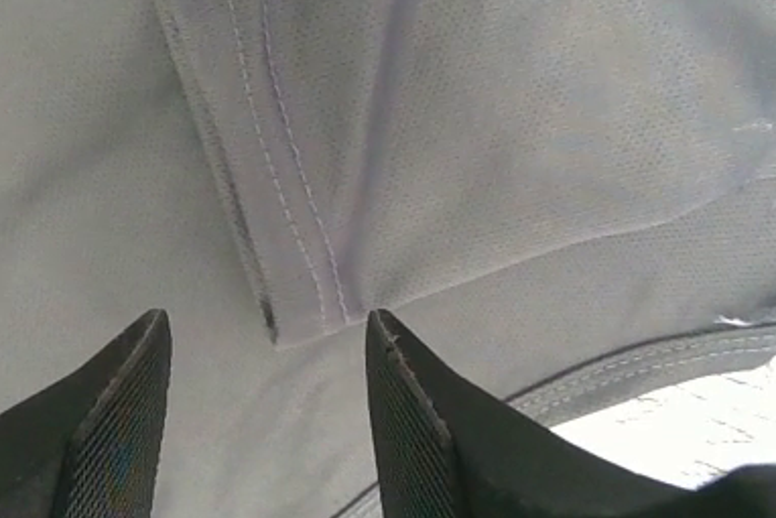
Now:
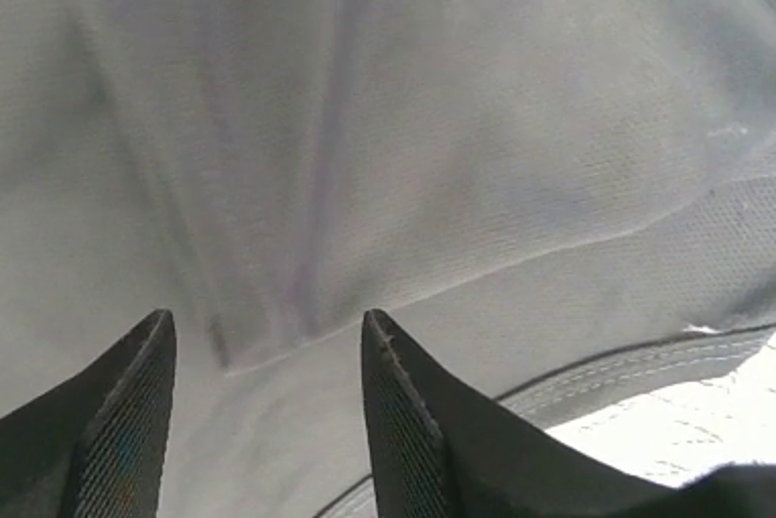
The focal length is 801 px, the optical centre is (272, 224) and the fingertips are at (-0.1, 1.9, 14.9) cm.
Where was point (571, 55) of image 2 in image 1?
[603, 54]
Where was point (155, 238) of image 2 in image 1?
[214, 219]
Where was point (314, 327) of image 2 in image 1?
[359, 307]
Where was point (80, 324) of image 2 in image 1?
[143, 299]
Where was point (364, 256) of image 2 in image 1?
[407, 241]
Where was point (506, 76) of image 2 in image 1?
[542, 72]
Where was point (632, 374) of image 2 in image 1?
[664, 364]
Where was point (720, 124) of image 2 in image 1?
[746, 120]
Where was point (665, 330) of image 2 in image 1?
[697, 322]
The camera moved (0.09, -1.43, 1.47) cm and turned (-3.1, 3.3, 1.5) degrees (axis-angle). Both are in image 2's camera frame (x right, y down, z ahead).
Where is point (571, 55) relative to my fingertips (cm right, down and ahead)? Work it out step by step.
Same point in image 1: (603, 54)
Lens distortion: small
Corrected for the turn = (603, 54) rotated by (3.1, -3.3, -1.5) degrees = (549, 4)
Shift in y = 4 - 55 = -51 px
Pixels from centre = 4 - 224 = -220 px
Depth = (focal length * move down - pixels from centre * move ahead) / shift = (801 * (-1.43) - (-220) * 1.47) / (-51) = (-1145.43 - (-323.4)) / (-51) = -822.03 / (-51) = 16.1 cm
Right of the camera = (x - centre x) * depth / focal length = (571 - 272) * 16.1 / 801 = 6.0 cm
Down from the camera = (y - centre y) * depth / focal length = (55 - 224) * 16.1 / 801 = -3.4 cm
Offset = (right, down, depth) - fingertips = (6.0, -3.4, 16.1) - (-0.1, 1.9, 14.9) = (6.1, -5.3, 1.2) cm
Between the fingers? no
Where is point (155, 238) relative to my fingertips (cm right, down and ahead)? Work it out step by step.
Same point in image 1: (214, 219)
Lens distortion: small
Corrected for the turn = (214, 219) rotated by (3.1, -3.3, -1.5) degrees = (167, 178)
Shift in y = 178 - 238 = -60 px
Pixels from centre = 178 - 224 = -46 px
Depth = (focal length * move down - pixels from centre * move ahead) / shift = (801 * (-1.43) - (-46) * 1.47) / (-60) = (-1145.43 - (-67.62)) / (-60) = -1077.81 / (-60) = 18.0 cm
Right of the camera = (x - centre x) * depth / focal length = (155 - 272) * 18.0 / 801 = -2.6 cm
Down from the camera = (y - centre y) * depth / focal length = (238 - 224) * 18.0 / 801 = 0.3 cm
Offset = (right, down, depth) - fingertips = (-2.6, 0.3, 18.0) - (-0.1, 1.9, 14.9) = (-2.5, -1.6, 3.1) cm
Between the fingers? no
